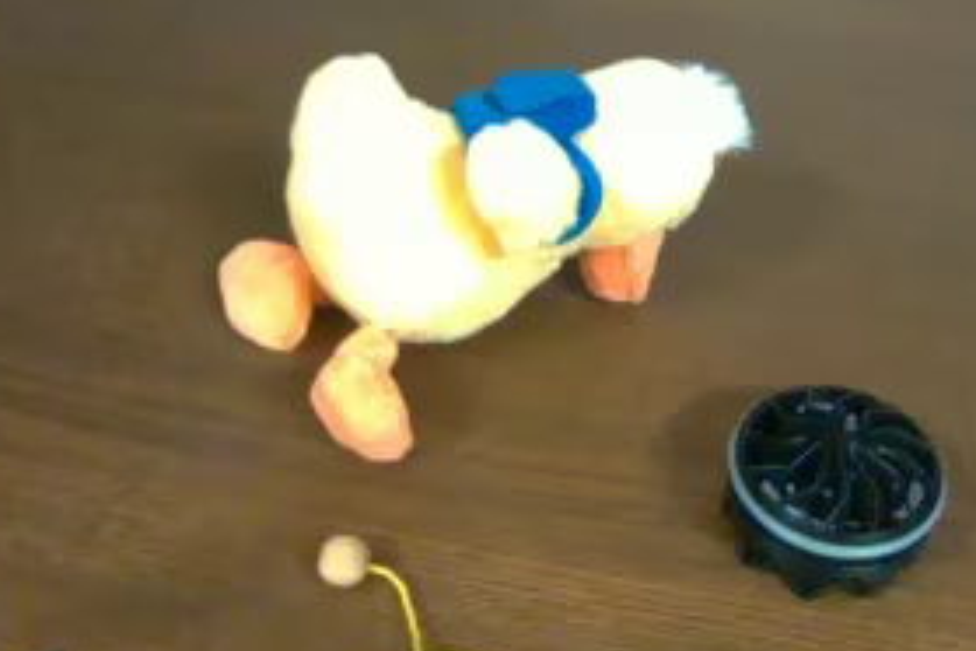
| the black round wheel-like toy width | 5.1 cm |
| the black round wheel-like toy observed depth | 26.6 cm |
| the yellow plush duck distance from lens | 28.0 cm |
